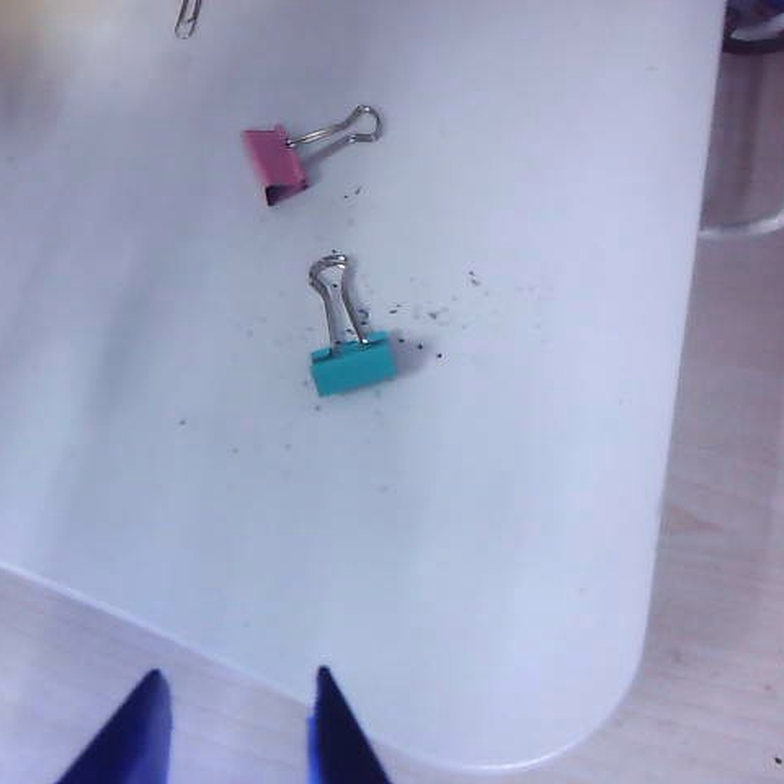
Forward distance along the tool axis, fingertips to the teal clip seen at (347, 366) (mm)?
=> approximately 137 millimetres
L/R offset to the teal clip seen at (347, 366) from the tips (mm)?
=> 16 millimetres right
How far am I from the pink clip seen at (270, 147), measured at the fingertips (mm)?
=> approximately 207 millimetres
